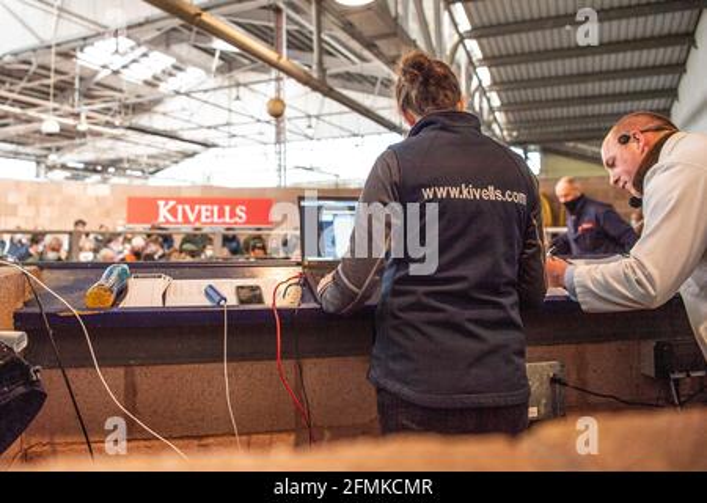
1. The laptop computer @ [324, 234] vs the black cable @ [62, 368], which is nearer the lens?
the black cable
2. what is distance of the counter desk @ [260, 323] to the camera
2.05 m
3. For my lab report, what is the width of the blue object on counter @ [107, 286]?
0.07 m
